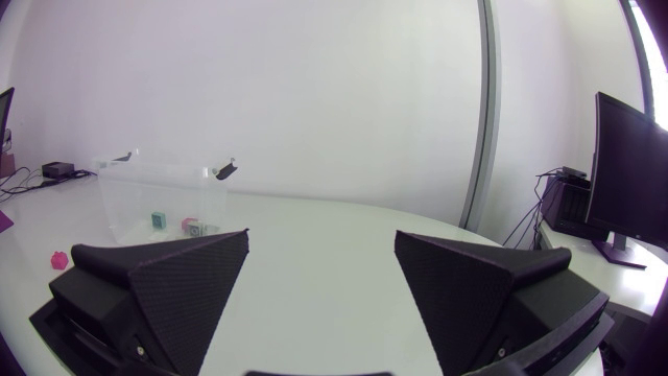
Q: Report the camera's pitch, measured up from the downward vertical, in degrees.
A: 75
